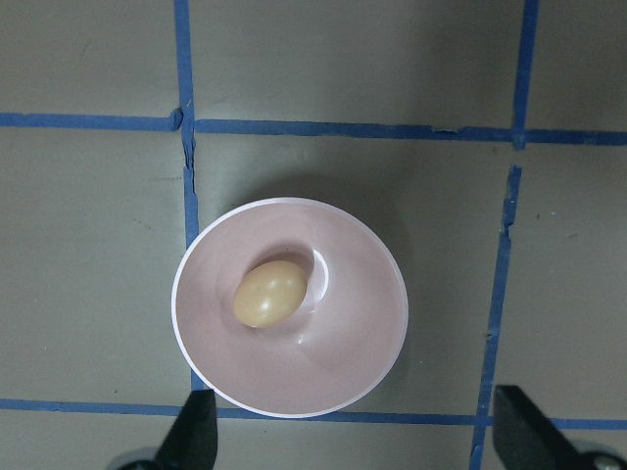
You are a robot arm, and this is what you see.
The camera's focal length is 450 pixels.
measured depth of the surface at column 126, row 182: 0.339 m
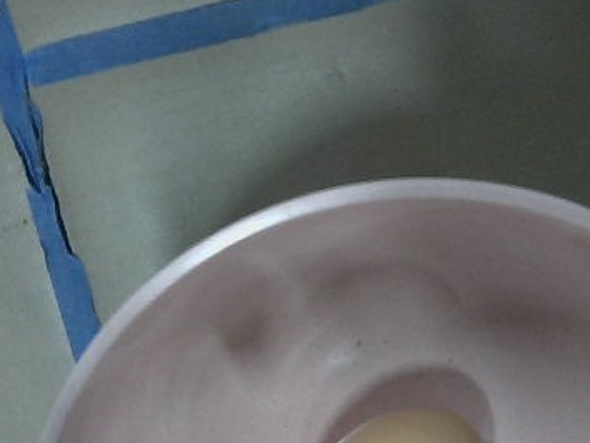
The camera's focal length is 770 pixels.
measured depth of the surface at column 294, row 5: 0.195 m
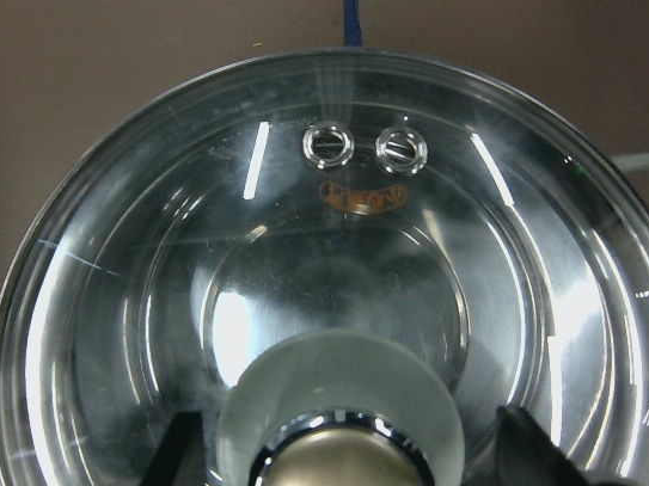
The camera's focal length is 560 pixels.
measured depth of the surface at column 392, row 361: 0.149 m
